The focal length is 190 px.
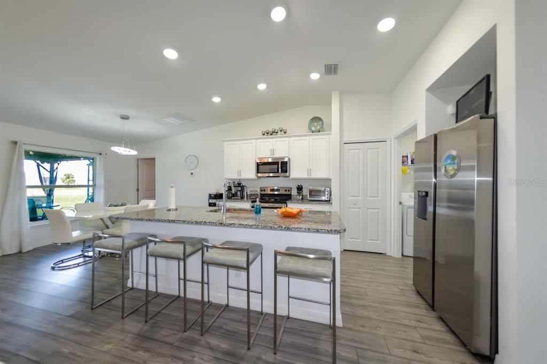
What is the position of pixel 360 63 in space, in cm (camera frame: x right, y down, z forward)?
(119, -162, 265)

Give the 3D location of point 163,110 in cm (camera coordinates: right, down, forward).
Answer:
(-208, -136, 366)

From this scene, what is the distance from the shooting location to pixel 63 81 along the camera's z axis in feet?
8.30

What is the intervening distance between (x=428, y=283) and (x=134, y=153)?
181 inches

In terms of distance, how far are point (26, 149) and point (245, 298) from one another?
521 cm

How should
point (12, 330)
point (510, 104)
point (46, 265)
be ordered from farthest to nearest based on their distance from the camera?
1. point (46, 265)
2. point (12, 330)
3. point (510, 104)

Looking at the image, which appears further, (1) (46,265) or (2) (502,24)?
(1) (46,265)

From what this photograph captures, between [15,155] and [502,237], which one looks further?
[15,155]

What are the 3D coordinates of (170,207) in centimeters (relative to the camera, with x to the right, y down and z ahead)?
(-135, 33, 253)

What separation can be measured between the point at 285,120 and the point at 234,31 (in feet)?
8.52

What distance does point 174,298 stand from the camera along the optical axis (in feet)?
7.15

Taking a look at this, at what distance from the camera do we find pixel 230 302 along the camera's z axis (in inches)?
80.9

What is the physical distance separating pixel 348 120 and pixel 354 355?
3450mm

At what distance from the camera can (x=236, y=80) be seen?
2.92 metres

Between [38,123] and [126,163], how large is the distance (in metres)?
2.09

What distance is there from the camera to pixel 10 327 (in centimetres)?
173

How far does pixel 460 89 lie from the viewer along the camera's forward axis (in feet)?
7.30

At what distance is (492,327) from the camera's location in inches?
53.6

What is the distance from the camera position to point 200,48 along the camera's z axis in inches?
85.8

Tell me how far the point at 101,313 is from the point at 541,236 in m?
3.63

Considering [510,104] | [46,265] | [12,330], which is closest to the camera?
[510,104]

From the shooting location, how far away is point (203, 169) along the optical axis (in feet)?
17.0

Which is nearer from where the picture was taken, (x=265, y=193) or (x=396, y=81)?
(x=396, y=81)
